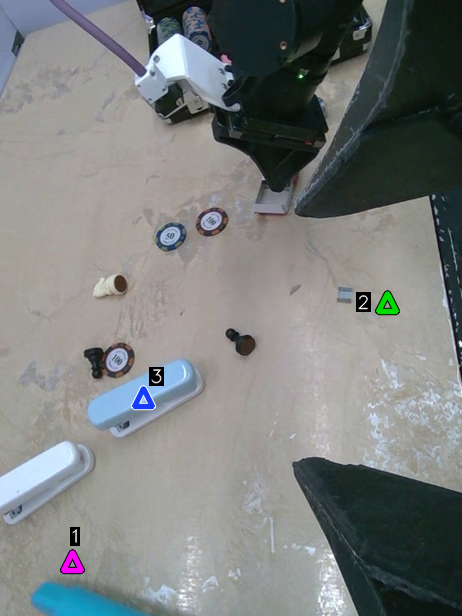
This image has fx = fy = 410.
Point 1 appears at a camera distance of 14.7 inches.
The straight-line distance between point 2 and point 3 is 9.6 inches.
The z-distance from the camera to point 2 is 15.4 inches.
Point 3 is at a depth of 14.7 inches.
